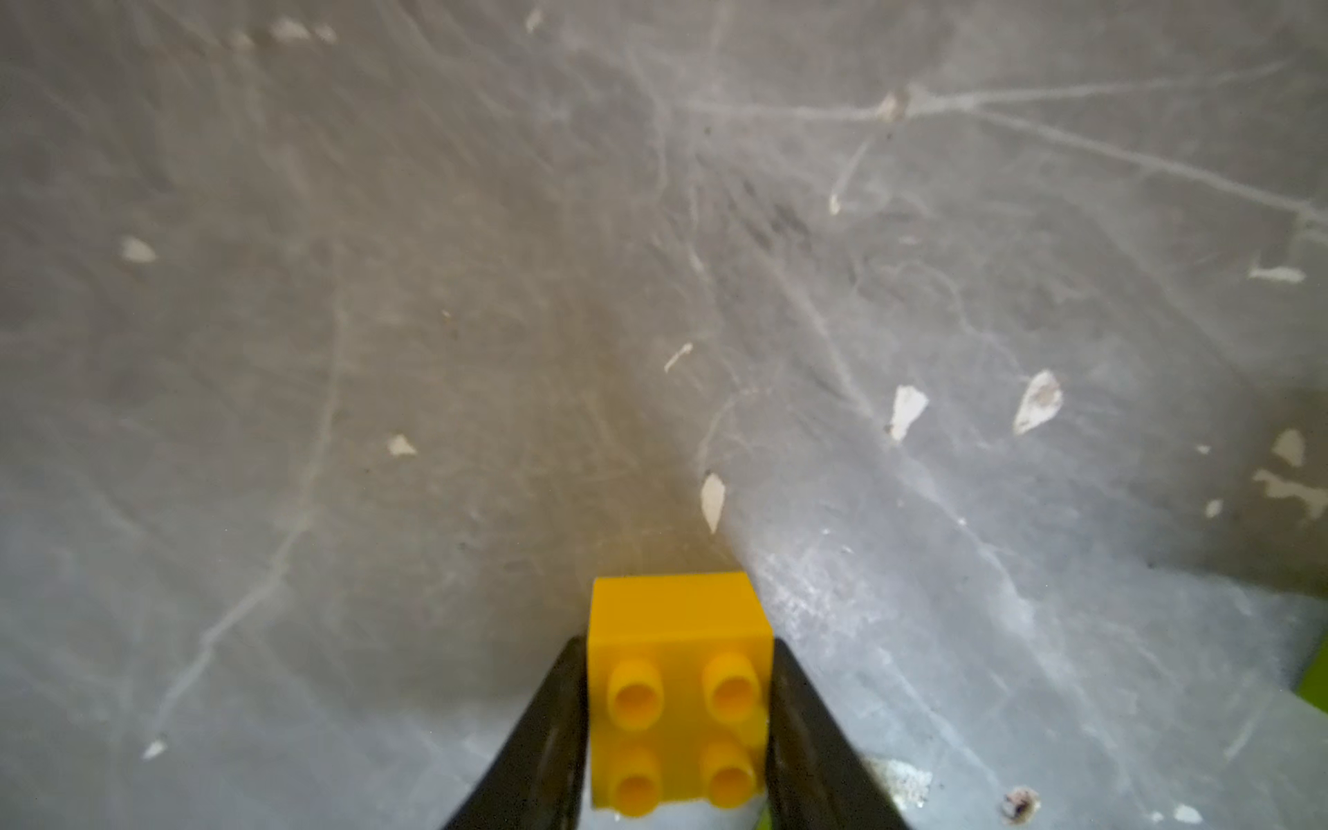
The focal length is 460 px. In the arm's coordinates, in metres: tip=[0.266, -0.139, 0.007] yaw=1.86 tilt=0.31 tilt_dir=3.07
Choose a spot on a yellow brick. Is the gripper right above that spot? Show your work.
Yellow brick: pixel (680, 644)
Where the gripper would land: (668, 665)
Error right in the picture ~ 0.001 m
Error up in the picture ~ 0.014 m
Picture right, in the arm's axes = (cos(yaw), sin(yaw)) = (cos(1.86), sin(1.86)) = (-0.285, 0.958)
Picture up, in the arm's axes = (-sin(yaw), cos(yaw)) = (-0.958, -0.285)
Move = error right * picture right + error up * picture up = 0.001 * (-0.285, 0.958) + 0.014 * (-0.958, -0.285) = (-0.014, -0.003) m
Goal = tip + move = (0.266, -0.139) + (-0.014, -0.003) = (0.252, -0.142) m
Length of the move = sqrt((-0.014)**2 + (-0.003)**2) = 0.014 m
Lined up (within 0.02 m)? 0.014 < 0.02, so yes
